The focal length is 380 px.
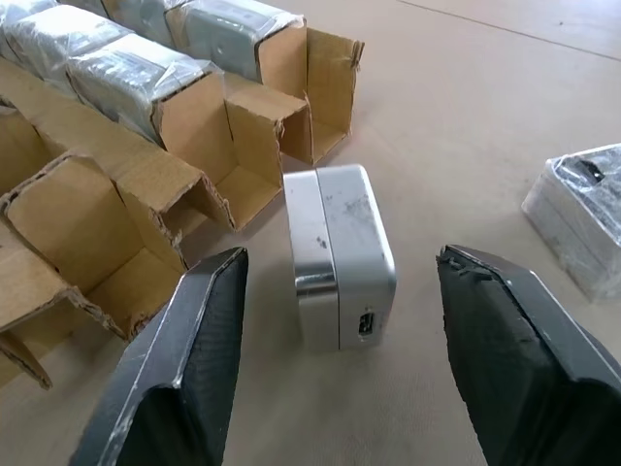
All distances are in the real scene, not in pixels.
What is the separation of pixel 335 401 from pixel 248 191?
7.5 cm

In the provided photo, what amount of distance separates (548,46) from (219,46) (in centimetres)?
18.5

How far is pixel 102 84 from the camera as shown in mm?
114

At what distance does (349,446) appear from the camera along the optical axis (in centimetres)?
9.6

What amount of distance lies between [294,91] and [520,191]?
95mm

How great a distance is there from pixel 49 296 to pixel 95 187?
0.101ft

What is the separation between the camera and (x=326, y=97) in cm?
15.3

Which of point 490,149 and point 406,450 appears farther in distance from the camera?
point 490,149

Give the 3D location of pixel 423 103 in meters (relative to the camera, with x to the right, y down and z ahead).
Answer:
(0.055, -0.061, 0.183)

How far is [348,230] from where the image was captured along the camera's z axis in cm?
9.0

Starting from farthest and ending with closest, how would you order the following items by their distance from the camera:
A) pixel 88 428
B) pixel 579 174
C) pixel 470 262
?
pixel 579 174 > pixel 470 262 > pixel 88 428

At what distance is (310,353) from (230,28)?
0.348 feet

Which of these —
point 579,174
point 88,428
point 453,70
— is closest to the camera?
point 88,428

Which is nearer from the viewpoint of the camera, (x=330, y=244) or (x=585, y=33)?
(x=330, y=244)

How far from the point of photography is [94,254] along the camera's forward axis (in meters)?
0.110

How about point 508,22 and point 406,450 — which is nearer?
point 406,450

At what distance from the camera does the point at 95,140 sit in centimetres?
11.8

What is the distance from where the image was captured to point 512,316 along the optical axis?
66 millimetres

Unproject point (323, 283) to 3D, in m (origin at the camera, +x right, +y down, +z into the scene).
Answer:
(0.004, 0.011, 0.084)

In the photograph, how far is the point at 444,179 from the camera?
0.152m

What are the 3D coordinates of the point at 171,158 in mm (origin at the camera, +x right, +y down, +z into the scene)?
(-40, -21, 112)

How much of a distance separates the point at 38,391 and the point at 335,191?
3.93 inches

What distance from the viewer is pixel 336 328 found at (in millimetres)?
95
